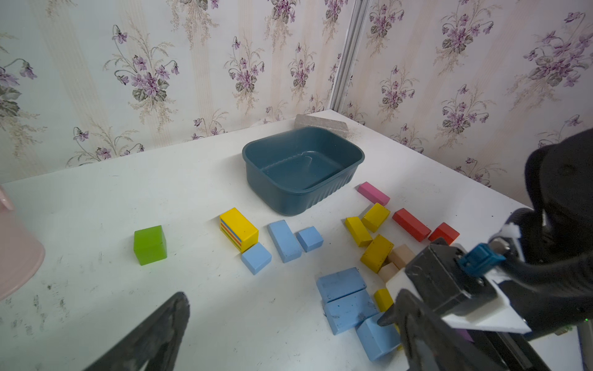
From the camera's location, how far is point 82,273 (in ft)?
0.805

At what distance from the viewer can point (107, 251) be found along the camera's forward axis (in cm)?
27.0

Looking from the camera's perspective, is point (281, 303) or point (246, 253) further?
point (246, 253)

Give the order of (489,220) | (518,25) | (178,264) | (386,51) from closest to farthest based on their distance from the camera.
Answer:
(178,264)
(489,220)
(518,25)
(386,51)

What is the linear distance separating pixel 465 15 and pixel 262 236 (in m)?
0.751

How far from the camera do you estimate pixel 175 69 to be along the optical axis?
434 mm

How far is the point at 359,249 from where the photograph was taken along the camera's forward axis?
0.339m

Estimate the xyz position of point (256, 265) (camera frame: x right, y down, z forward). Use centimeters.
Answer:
(-4.8, 10.2, 27.2)

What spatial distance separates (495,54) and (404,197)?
0.444 m

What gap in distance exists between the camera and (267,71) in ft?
1.948

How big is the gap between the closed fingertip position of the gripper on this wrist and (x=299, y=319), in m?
0.183

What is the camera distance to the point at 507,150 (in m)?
0.577

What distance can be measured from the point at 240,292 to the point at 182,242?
0.361 feet

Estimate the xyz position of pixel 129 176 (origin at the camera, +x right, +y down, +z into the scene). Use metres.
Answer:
(-0.296, -0.010, 0.378)

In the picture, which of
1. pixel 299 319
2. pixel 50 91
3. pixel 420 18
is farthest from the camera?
pixel 420 18

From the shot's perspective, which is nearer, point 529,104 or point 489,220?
point 489,220

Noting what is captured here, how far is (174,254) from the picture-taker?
28.1 cm

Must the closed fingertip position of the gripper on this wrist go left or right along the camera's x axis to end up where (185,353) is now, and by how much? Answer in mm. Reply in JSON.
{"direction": "left", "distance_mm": 107}

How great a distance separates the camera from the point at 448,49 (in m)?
0.601

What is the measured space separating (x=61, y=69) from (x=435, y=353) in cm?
53.0

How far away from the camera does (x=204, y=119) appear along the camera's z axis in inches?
20.88

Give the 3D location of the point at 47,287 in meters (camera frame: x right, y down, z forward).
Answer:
(-0.271, 0.109, 0.229)

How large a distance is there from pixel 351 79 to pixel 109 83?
76.3 centimetres

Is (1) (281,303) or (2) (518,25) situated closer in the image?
(1) (281,303)

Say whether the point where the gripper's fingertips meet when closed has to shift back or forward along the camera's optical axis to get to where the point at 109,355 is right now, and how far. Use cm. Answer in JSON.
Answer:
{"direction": "back", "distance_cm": 3.4}

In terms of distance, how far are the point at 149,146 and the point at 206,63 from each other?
21.7 centimetres

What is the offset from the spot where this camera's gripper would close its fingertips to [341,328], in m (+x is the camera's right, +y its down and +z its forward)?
(0.055, 0.104, 0.140)
